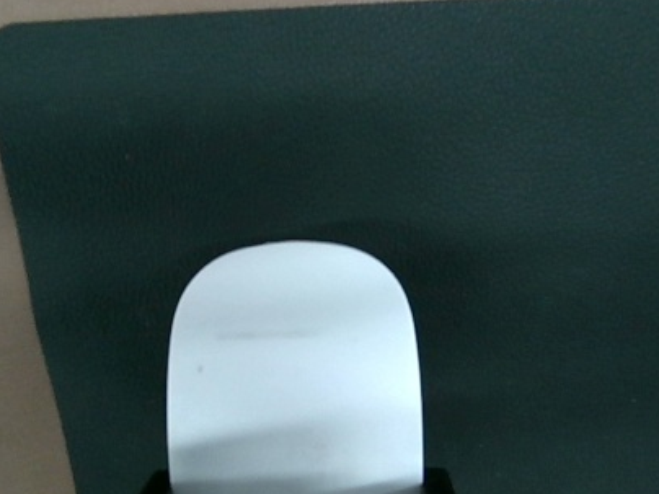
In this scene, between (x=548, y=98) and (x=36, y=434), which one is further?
(x=36, y=434)

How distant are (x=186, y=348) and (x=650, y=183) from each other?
13.0cm

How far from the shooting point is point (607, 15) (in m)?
0.158

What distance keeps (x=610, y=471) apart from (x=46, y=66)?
202 millimetres

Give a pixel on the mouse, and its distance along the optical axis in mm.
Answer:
(291,424), 144 mm

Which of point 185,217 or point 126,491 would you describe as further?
point 126,491

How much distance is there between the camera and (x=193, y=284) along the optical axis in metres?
0.148

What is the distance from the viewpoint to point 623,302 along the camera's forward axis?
0.181m

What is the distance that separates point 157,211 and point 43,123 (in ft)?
0.118

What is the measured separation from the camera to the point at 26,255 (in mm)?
173

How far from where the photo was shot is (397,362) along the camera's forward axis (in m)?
0.148

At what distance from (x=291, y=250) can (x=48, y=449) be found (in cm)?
10.5

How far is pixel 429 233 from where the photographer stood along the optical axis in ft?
0.570

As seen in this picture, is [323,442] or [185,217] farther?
[185,217]

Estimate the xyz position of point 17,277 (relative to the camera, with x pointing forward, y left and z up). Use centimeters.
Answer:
(17.5, 8.6, -0.9)

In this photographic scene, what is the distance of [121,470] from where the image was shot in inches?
7.60

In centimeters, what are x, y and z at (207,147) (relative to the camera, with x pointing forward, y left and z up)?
(16.6, 3.2, 2.6)

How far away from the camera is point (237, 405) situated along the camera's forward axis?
5.65 inches
